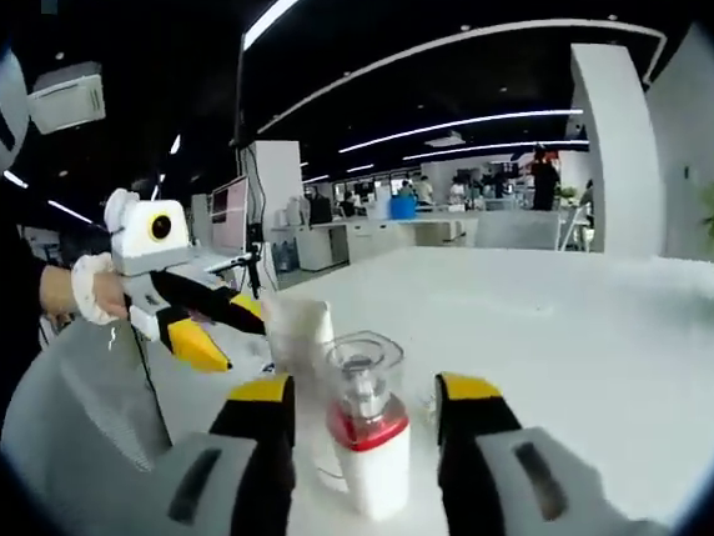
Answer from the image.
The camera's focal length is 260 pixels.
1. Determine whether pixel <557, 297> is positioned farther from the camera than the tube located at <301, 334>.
yes
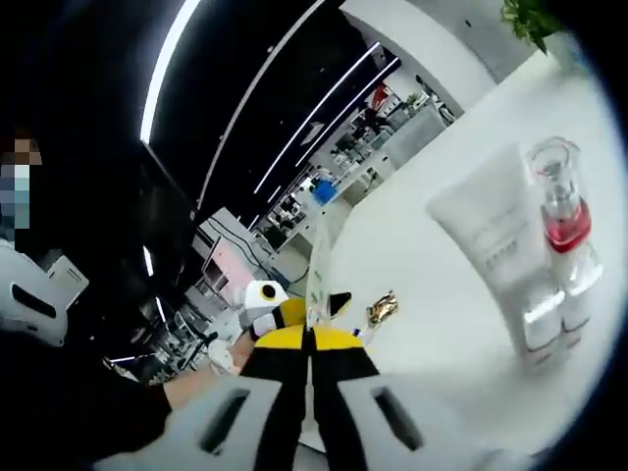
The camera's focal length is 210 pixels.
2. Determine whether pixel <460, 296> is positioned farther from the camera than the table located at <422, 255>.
no
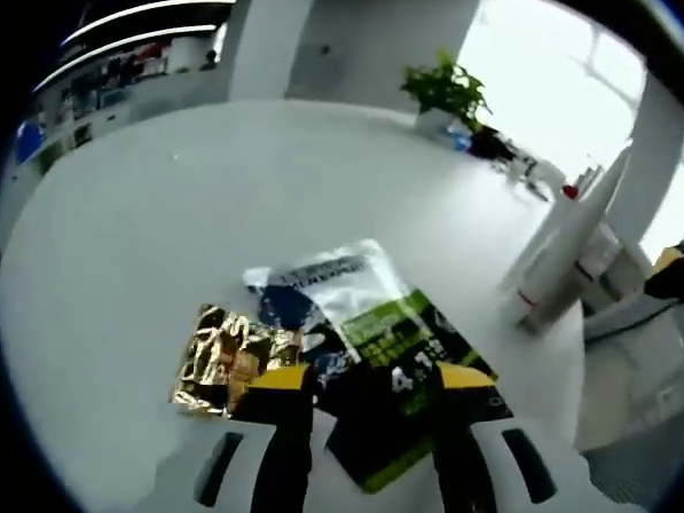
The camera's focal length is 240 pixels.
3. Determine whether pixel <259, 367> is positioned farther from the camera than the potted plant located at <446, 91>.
no
